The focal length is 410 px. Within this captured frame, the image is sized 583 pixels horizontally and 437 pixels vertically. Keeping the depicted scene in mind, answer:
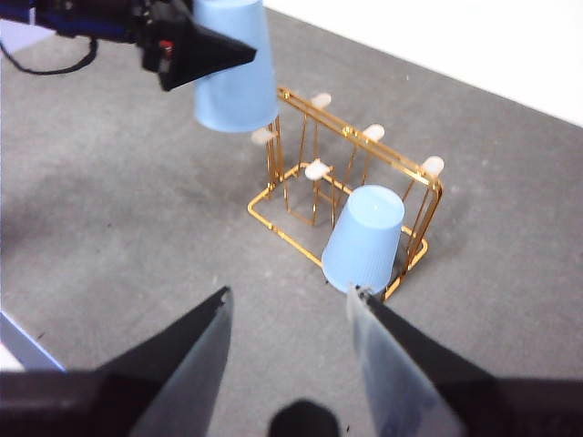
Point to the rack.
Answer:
(351, 182)

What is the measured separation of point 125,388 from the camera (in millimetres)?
61

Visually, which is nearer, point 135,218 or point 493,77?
point 135,218

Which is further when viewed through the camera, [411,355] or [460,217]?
[460,217]

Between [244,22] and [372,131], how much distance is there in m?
0.200

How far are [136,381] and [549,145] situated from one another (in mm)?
771

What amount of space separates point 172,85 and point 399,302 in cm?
35.0

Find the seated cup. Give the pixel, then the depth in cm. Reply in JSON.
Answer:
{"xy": [364, 241], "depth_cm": 40.3}

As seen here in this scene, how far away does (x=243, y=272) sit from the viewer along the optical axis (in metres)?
0.516

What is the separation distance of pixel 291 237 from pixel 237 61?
10.24 inches

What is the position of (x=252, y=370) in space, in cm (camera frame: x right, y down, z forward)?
(-5.0, 16.5, 44.4)

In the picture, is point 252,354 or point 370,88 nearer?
point 252,354

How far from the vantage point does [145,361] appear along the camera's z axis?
0.269 ft

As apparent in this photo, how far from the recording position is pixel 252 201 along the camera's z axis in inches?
23.01

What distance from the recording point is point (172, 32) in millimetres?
316

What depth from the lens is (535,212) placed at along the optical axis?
59.4 cm

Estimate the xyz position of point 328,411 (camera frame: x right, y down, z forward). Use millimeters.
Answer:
(29, 194, 411)

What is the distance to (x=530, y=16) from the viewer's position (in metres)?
0.648

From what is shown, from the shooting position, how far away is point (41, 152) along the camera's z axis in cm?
62.7
